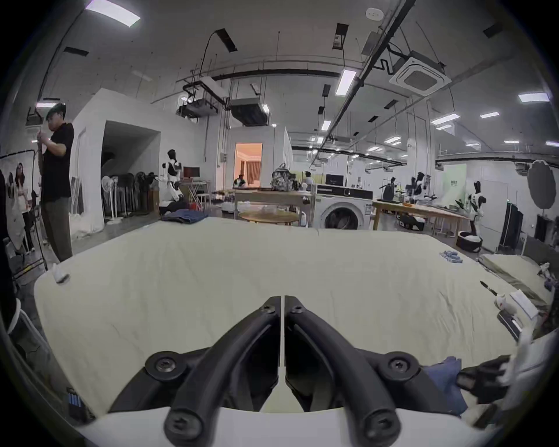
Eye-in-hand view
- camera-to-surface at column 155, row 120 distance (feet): 10.4
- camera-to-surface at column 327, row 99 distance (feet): 20.7
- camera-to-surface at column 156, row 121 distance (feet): 10.7
